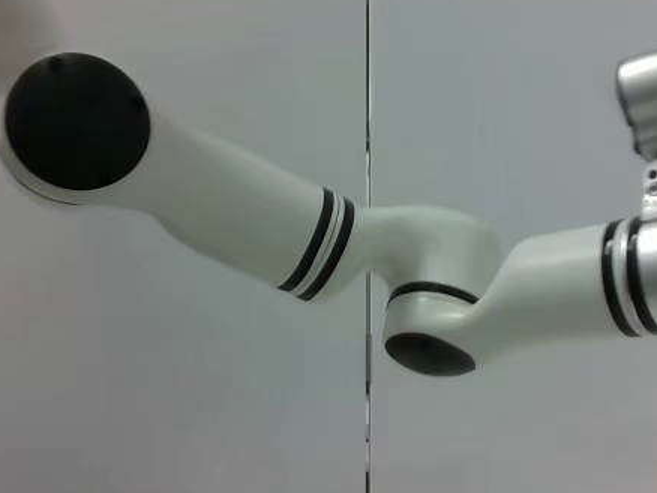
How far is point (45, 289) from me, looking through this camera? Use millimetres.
Roughly 775 mm

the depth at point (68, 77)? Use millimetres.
Roughly 423 mm

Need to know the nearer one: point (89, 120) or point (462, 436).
Point (89, 120)

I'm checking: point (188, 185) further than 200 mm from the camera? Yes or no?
Yes

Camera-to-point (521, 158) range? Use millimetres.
Roughly 795 mm

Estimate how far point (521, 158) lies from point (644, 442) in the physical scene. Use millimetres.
Roughly 282 mm

